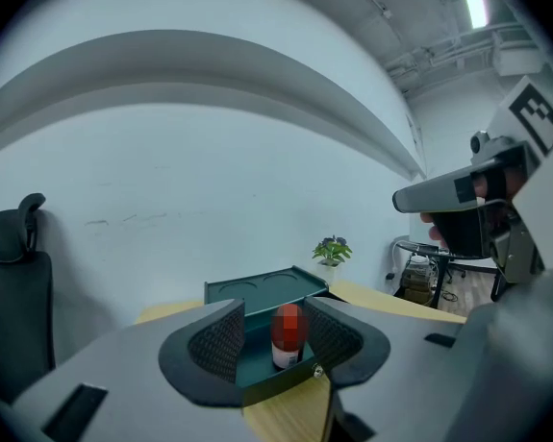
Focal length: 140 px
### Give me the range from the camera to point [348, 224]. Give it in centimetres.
Approx. 69.4 cm.

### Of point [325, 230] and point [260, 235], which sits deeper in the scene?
Point [325, 230].

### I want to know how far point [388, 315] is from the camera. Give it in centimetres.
Approx. 6.5 cm.

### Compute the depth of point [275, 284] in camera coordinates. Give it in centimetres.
Approx. 31.0 cm.

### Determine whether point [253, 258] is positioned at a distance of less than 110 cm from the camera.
Yes.

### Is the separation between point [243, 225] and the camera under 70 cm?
Yes.

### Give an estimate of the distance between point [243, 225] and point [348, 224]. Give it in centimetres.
Approx. 53.5 cm.

